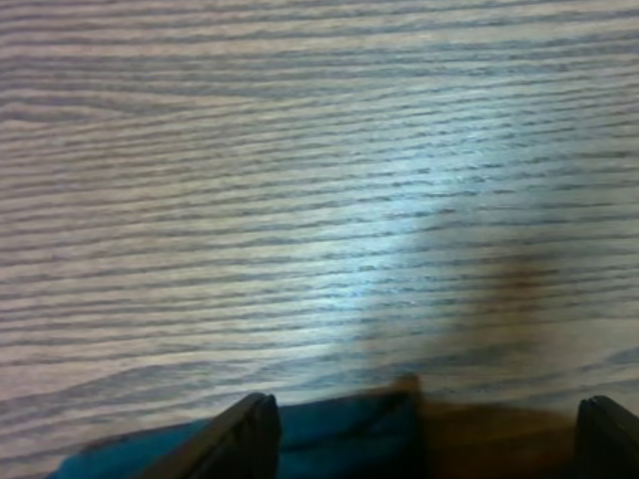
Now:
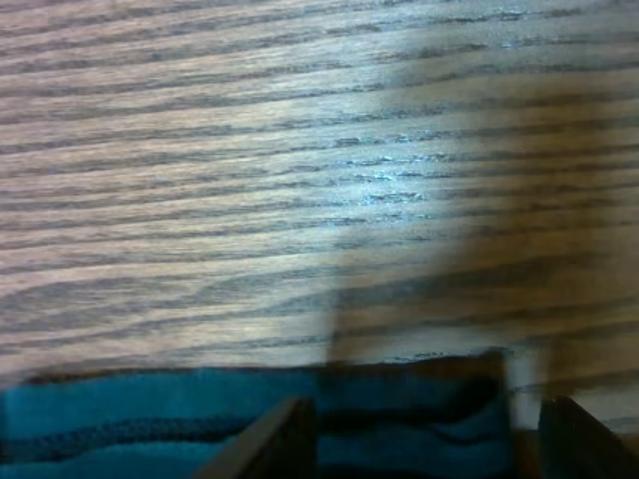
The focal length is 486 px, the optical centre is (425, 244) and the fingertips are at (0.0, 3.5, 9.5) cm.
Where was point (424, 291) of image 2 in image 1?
[416, 370]
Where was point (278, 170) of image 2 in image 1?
[319, 286]
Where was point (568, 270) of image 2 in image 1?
[513, 354]
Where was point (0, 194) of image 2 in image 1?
[122, 301]
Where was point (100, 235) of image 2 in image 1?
[188, 330]
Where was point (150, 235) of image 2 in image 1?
[224, 330]
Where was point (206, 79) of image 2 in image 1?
[277, 227]
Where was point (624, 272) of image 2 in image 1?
[550, 355]
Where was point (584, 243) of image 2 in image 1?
[523, 335]
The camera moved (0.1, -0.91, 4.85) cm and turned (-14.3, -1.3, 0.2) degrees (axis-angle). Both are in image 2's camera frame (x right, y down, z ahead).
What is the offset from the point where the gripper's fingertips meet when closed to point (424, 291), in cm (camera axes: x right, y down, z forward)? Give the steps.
In image 1: (416, 370)
Lens distortion: small
Corrected for the turn = (416, 370) rotated by (14.3, 1.3, -0.2) degrees = (427, 246)
Disparity in y = 246 - 291 = -45 px
Pixels from centre = 246 - 244 = 2 px
Depth = (focal length * move down - pixels from centre * move ahead) / disparity = (486 * (-0.91) - 2 * 4.85) / (-45) = (-442.26 - 9.7) / (-45) = -451.96 / (-45) = 10.0 cm
Right of the camera = (x - centre x) * depth / focal length = (424 - 425) * 10.0 / 486 = 0.0 cm
Down from the camera = (y - centre y) * depth / focal length = (291 - 244) * 10.0 / 486 = 1.0 cm
Offset = (right, down, depth) - fingertips = (0.0, 1.0, 10.0) - (0.0, 3.5, 9.5) = (0.0, -2.5, 0.5) cm
Is that point where the fingertips would close? no
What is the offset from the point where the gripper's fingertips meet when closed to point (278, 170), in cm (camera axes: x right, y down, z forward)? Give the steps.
In image 1: (319, 286)
Lens distortion: small
Corrected for the turn = (319, 286) rotated by (14.3, 1.3, -0.2) degrees = (330, 164)
Disparity in x = 330 - 278 = 52 px
Pixels from centre = 330 - 425 = -95 px
Depth = (focal length * move right - pixels from centre * move ahead) / disparity = (486 * 0.1 - (-95) * 4.85) / 52 = (48.6 - (-460.75)) / 52 = 509.35 / 52 = 9.8 cm
Right of the camera = (x - centre x) * depth / focal length = (278 - 425) * 9.8 / 486 = -3.0 cm
Down from the camera = (y - centre y) * depth / focal length = (170 - 244) * 9.8 / 486 = -1.5 cm
Offset = (right, down, depth) - fingertips = (-3.0, -1.5, 9.8) - (0.0, 3.5, 9.5) = (-3.0, -5.0, 0.3) cm
Is that point where the fingertips would close? no
